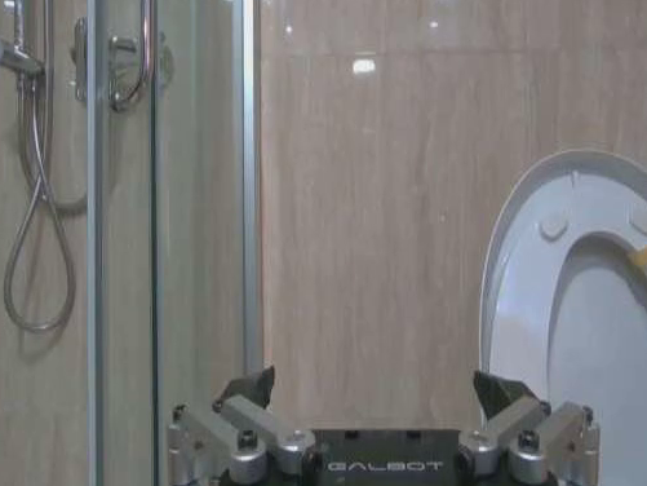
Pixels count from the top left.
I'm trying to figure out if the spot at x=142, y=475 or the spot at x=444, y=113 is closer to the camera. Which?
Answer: The spot at x=142, y=475 sits closer.
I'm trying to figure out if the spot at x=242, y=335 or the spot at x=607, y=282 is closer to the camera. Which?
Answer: The spot at x=607, y=282 sits closer.
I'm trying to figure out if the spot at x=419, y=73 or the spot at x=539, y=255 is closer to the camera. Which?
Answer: The spot at x=539, y=255 sits closer.
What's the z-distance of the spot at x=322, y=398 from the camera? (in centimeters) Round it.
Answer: It's about 94 centimeters away.
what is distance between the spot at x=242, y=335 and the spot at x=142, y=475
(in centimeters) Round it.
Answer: That's roughly 38 centimeters.
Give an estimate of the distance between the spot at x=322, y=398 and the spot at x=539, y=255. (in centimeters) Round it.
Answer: 53 centimeters
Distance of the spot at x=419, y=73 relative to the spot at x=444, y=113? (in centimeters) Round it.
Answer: Roughly 9 centimeters in a straight line.
